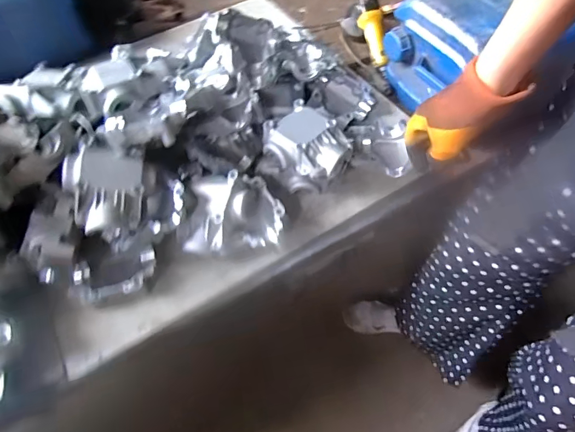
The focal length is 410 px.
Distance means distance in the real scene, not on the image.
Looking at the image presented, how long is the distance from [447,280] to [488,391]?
0.454m

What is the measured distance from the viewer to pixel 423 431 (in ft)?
3.102

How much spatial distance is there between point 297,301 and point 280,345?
0.123 meters

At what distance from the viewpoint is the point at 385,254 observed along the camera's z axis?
1.153 metres

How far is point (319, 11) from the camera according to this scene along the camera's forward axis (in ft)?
3.776

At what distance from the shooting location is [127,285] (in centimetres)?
66.2

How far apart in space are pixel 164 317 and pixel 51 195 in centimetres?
26.9

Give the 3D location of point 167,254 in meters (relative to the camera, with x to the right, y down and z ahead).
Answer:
(-0.207, 0.066, 0.715)

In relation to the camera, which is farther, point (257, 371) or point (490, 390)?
point (257, 371)

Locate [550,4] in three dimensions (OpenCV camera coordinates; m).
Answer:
(0.220, -0.177, 0.345)

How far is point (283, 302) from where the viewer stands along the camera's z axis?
114.2cm

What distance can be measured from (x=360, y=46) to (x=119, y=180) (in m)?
0.707

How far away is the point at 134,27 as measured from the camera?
3.798 feet

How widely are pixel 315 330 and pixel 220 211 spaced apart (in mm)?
591

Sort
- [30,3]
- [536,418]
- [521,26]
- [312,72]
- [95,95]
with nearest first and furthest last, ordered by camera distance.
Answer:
1. [521,26]
2. [536,418]
3. [95,95]
4. [312,72]
5. [30,3]

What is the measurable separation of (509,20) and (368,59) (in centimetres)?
69.2

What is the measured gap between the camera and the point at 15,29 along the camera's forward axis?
98.3 cm

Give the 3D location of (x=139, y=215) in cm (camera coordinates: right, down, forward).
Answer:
(-23.7, 0.0, 65.9)

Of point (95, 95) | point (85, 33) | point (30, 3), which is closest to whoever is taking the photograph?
point (95, 95)

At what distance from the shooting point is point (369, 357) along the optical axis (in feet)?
3.557

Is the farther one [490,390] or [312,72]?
[490,390]

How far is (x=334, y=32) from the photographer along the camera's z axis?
1087 millimetres

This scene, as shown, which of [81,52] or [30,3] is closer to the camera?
[30,3]
